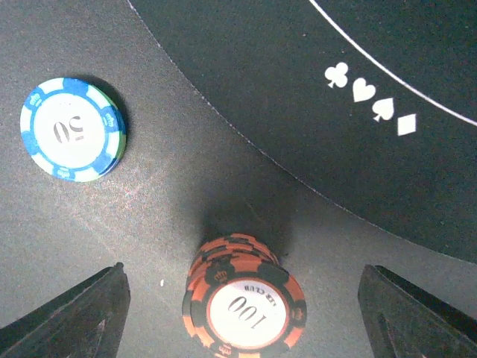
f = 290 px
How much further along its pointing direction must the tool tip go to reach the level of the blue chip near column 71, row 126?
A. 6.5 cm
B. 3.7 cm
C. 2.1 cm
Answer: B. 3.7 cm
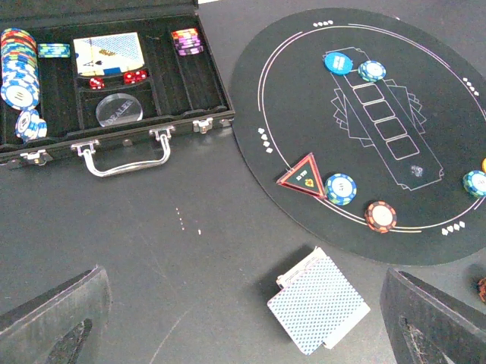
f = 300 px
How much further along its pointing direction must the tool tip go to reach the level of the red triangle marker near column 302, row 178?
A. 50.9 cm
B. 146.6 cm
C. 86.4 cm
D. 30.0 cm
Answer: D. 30.0 cm
